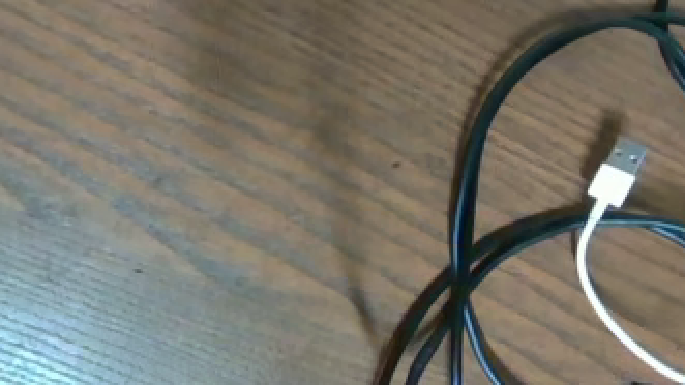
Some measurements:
[request] Can you tell me which is farther away, the point at [489, 71] or the point at [46, 313]?
[reply] The point at [489, 71].
[request] Can you tell me which is farther away, the point at [11, 11] or the point at [435, 23]?
[reply] The point at [435, 23].
[request] Estimate the real-world distance between the point at [530, 243] and the point at [365, 123]. Report lengths in centimeters. Roughly is fine.
[reply] ~9cm.
[request] What's the spatial distance between the point at [334, 216] and the point at [46, 313] (centimeters)? Roughly is fine.
[reply] ~12cm.
[request] In this image, is the point at [334, 216] over 40cm away from the camera?
[reply] Nope.
[request] distance from camera to the point at [530, 243] (centimeters)? Roughly is fine.
[reply] ~29cm.
[request] Distance between the point at [11, 11] and the point at [435, 23] please
Report lengths in centimeters. Roughly is fine.
[reply] ~17cm.
